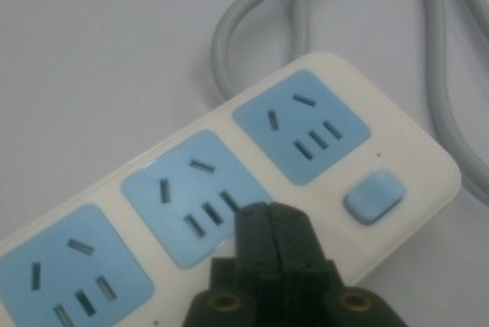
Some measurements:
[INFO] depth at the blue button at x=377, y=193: 12.0 cm
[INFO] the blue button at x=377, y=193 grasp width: 1.1 cm
